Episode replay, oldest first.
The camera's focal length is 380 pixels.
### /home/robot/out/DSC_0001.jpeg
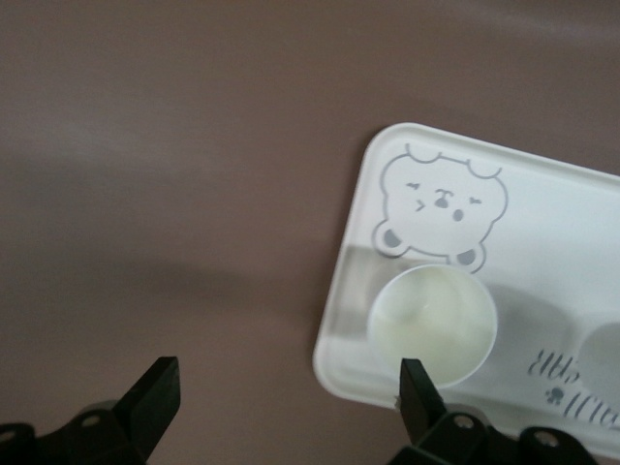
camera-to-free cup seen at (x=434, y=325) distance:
30.4 cm
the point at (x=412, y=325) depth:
30.4 cm
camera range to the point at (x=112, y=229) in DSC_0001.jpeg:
29.6 cm
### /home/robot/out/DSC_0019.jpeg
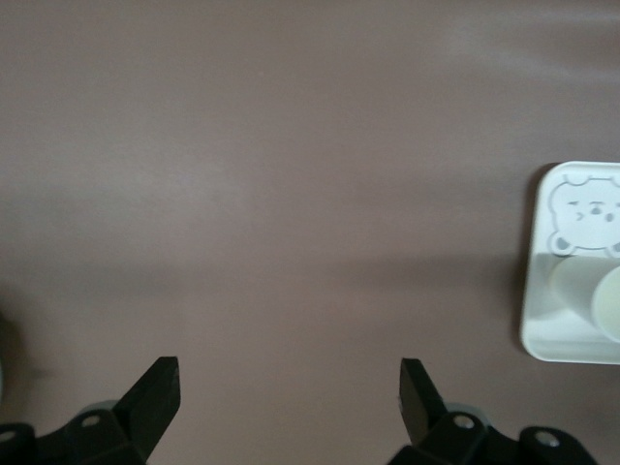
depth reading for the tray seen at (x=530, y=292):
41.6 cm
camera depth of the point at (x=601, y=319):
33.1 cm
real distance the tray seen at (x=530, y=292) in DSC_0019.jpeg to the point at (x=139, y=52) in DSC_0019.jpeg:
49.9 cm
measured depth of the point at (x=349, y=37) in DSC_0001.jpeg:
28.5 cm
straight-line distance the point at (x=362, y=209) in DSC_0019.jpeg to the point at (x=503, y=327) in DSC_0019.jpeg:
21.1 cm
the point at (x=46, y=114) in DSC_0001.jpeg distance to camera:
28.6 cm
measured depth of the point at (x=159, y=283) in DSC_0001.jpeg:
30.1 cm
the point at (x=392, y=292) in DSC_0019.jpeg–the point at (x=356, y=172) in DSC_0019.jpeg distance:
14.0 cm
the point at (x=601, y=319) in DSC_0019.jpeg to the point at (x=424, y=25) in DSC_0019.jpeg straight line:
32.9 cm
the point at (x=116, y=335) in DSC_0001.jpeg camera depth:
30.4 cm
